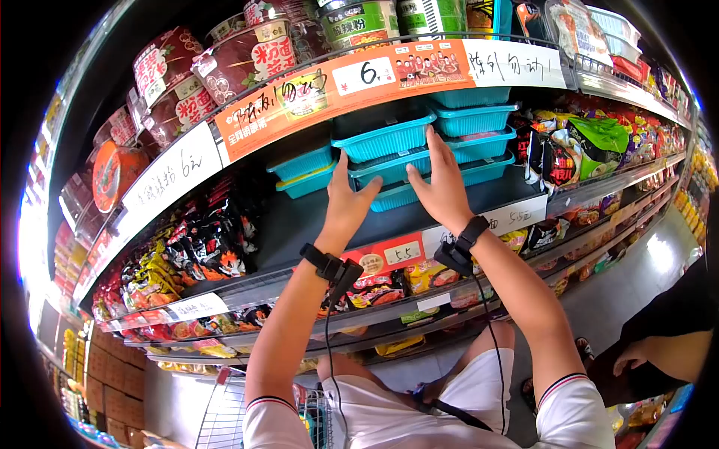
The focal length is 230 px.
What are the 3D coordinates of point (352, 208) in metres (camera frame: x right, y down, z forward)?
(-0.033, -0.047, 0.328)

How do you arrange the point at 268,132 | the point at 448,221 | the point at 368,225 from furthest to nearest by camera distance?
1. the point at 368,225
2. the point at 448,221
3. the point at 268,132

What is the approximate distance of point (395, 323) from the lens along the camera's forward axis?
0.793m

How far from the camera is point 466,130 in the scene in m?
0.377

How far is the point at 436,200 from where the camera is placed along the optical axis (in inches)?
13.41

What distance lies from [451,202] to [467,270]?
0.385 feet

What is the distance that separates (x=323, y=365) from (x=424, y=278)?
18.38 inches

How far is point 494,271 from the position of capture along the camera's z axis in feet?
1.065

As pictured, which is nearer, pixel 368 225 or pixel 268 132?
pixel 268 132

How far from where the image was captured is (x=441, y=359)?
103.7cm

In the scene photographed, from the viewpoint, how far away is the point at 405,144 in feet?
1.219

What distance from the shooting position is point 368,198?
340 mm

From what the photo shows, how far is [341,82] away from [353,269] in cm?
26.1

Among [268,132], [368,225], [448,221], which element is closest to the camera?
[268,132]

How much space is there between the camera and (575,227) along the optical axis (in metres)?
0.550

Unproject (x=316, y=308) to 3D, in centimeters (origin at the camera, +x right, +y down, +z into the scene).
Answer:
(-8.6, 9.7, 31.7)

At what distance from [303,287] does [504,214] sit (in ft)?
1.267

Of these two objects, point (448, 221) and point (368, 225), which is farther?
point (368, 225)

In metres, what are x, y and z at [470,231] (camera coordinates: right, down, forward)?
(0.144, -0.014, 0.327)

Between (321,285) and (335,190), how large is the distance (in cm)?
14.4

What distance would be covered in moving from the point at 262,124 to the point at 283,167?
0.339 metres

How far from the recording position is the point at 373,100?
204 millimetres
